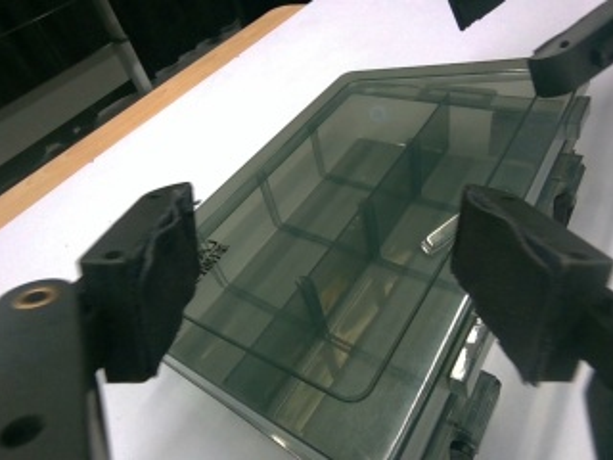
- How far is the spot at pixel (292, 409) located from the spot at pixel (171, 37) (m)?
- Estimated: 2.207 meters.
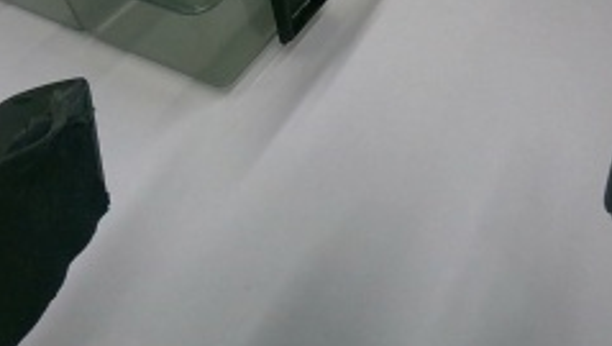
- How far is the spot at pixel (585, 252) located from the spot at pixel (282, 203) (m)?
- Estimated: 0.073 meters.
